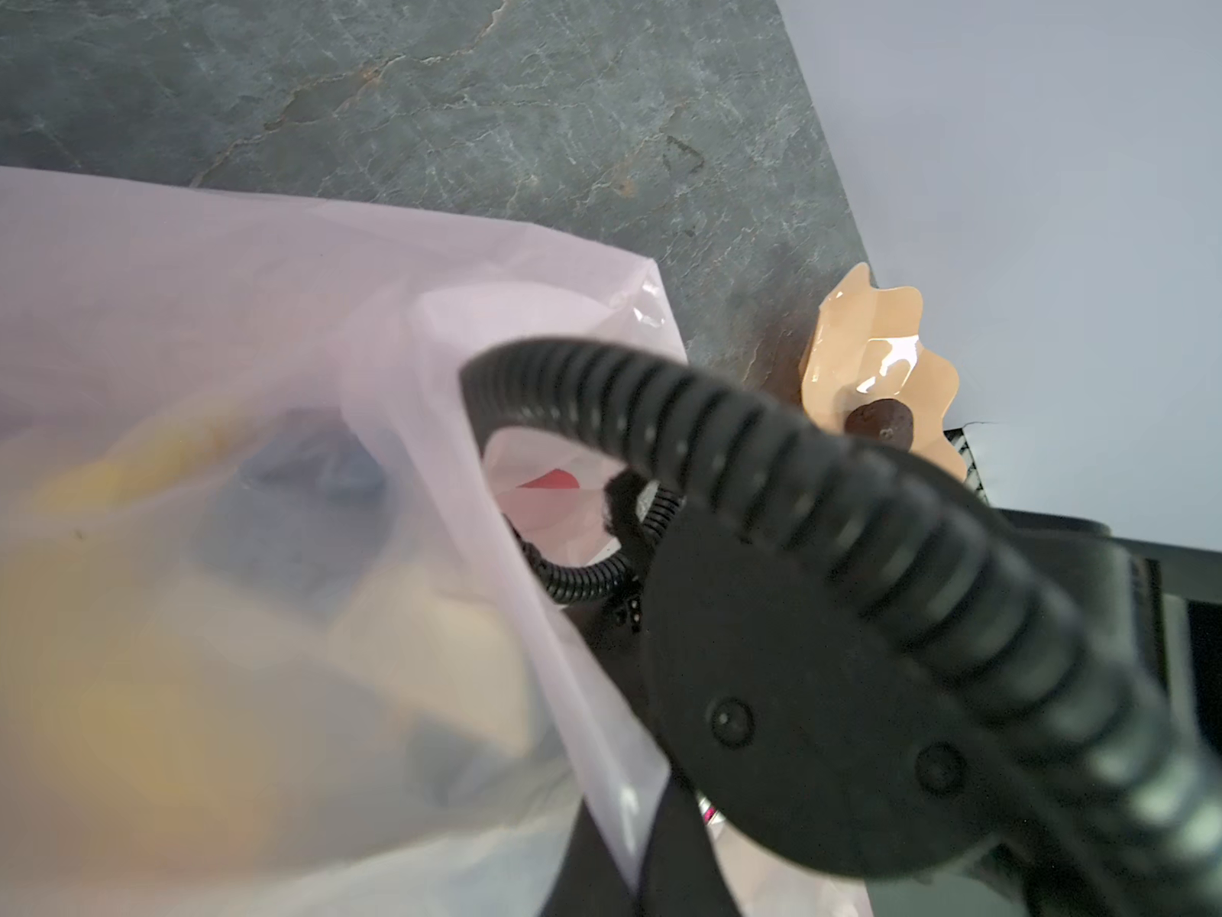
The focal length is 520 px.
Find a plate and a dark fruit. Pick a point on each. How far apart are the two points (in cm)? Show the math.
Plate: at (870, 350), depth ≈ 53.3 cm
Dark fruit: at (881, 421), depth ≈ 48.1 cm
Gap in the image plane ≈ 7.2 cm
Depth gap = 53.3 - 48.1 = 5.2 cm
Straight-line distance = √(gap in the image plane² + depth gap²) = √(7.2² + 5.2²) = 8.9 cm
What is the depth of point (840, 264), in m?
0.56
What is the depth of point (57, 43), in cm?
22.9
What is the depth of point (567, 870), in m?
0.07
